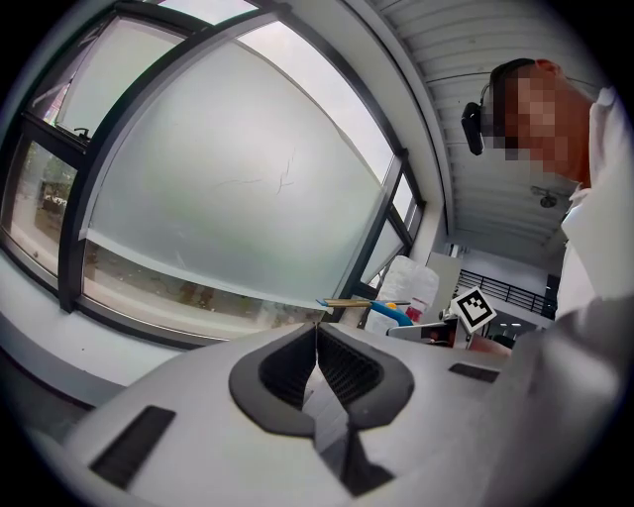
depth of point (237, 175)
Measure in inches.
24.6
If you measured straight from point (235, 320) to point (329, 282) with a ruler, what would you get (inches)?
30.6
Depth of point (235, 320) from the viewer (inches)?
38.6
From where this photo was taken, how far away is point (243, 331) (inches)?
37.6
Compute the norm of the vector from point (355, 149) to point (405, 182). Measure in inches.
43.3
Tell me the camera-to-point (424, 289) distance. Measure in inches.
23.2
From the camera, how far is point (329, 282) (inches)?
45.9
